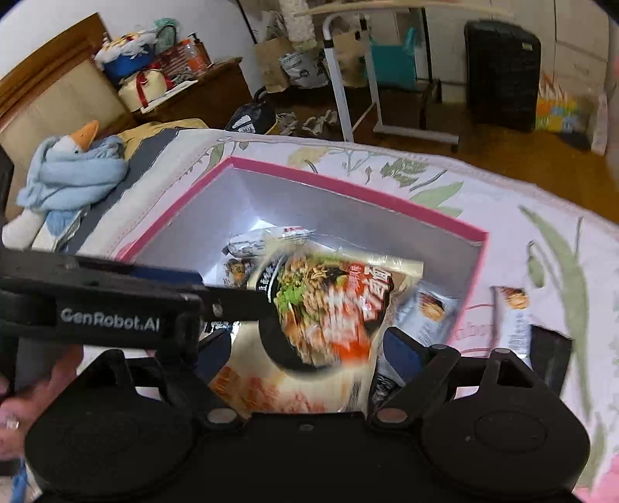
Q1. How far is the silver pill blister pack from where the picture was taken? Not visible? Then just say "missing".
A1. missing

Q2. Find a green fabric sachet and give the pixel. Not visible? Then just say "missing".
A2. missing

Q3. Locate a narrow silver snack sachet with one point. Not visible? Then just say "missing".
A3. (515, 317)

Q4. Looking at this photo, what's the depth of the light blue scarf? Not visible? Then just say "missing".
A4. 0.555 metres

